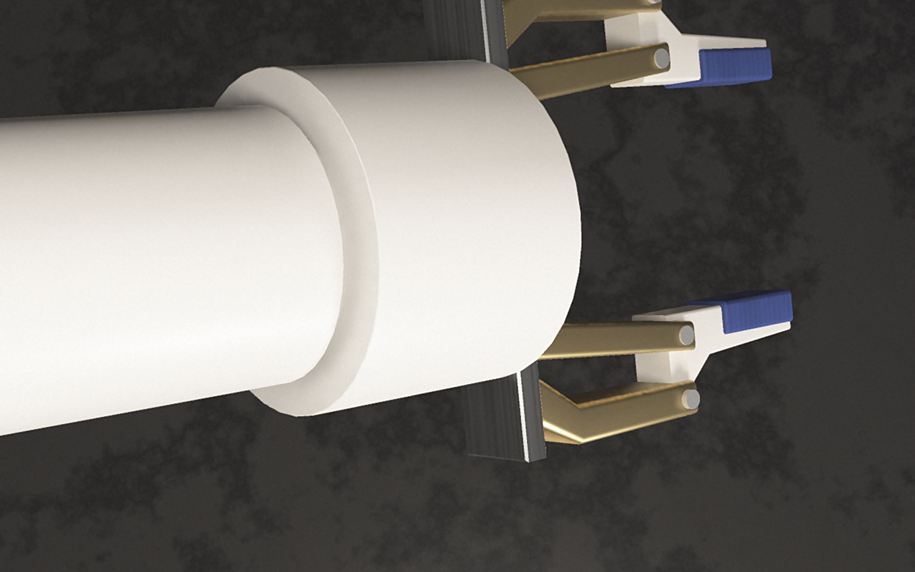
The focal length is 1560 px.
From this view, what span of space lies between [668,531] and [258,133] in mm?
1138

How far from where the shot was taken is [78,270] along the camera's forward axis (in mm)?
249

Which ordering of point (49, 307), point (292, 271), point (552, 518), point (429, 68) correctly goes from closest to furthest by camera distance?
1. point (49, 307)
2. point (292, 271)
3. point (429, 68)
4. point (552, 518)

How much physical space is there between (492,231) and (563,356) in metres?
0.055

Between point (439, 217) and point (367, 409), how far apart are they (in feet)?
3.686

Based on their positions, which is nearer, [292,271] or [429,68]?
[292,271]

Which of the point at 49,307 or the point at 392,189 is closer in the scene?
the point at 49,307

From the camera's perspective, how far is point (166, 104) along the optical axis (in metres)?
1.473

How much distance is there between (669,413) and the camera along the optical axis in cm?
36.0

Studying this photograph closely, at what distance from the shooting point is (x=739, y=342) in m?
0.378

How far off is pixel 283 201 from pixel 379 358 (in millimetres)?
35

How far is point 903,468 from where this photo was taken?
1383 mm

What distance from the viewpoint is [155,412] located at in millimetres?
1400

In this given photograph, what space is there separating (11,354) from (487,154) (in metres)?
0.098

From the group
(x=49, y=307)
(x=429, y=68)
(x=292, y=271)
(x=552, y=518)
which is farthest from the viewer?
(x=552, y=518)

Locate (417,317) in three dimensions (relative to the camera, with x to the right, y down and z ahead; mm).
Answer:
(-7, 6, 287)

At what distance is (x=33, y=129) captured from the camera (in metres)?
0.260

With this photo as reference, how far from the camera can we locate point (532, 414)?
330 millimetres

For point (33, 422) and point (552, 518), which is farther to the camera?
point (552, 518)

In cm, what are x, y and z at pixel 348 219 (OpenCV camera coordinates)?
(-2.0, -1.2, 28.3)

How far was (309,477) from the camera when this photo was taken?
4.543 feet

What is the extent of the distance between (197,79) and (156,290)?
1.253 meters

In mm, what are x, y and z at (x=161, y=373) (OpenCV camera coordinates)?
(-51, 15, 267)
